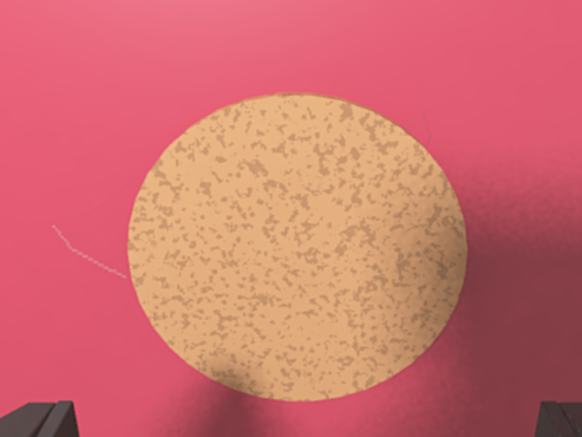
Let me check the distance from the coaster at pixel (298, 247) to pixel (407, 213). 30mm.
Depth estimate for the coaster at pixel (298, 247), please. 151mm.
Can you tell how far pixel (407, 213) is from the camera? 146mm.
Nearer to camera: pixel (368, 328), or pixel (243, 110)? Pixel (243, 110).
